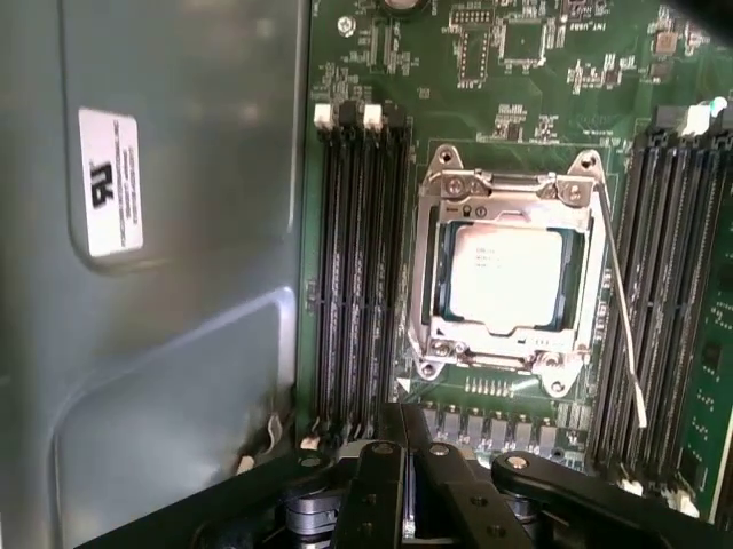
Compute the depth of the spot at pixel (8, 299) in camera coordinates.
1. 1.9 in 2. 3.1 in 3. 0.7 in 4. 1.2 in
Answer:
2
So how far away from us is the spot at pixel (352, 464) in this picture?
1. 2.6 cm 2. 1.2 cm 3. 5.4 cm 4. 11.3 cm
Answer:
4
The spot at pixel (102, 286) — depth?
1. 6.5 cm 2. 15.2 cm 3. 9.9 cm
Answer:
3
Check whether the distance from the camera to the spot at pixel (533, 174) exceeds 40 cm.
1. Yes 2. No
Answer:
2
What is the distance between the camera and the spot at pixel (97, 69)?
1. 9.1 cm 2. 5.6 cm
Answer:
1
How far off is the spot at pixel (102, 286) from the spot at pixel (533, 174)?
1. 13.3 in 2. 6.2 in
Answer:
2
